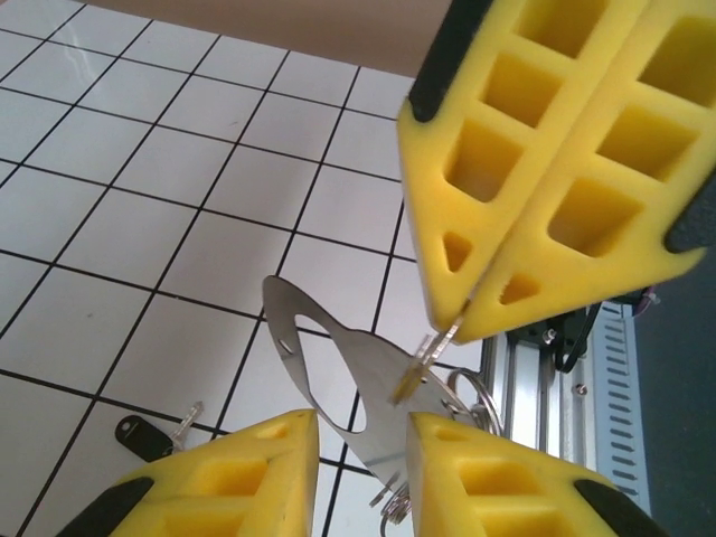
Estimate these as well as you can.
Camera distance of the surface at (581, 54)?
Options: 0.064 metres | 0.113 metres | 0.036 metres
0.064 metres
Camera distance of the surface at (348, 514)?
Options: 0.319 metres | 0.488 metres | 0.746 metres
0.319 metres
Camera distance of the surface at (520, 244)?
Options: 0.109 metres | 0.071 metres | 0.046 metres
0.071 metres
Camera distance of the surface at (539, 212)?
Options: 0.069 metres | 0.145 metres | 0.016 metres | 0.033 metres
0.069 metres
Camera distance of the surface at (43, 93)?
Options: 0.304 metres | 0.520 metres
0.520 metres
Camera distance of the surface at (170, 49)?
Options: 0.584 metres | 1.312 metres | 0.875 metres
0.584 metres
